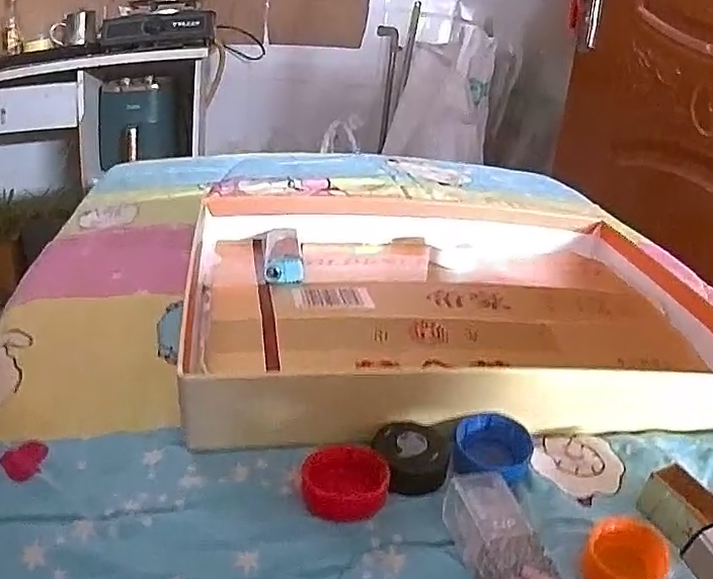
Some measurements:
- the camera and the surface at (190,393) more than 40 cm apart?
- Nope.
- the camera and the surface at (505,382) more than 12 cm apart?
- Yep.
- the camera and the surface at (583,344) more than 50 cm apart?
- Nope.
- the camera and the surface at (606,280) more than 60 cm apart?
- Nope.
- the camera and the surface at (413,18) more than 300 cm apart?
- Nope.
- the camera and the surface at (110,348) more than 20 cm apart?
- Yep.
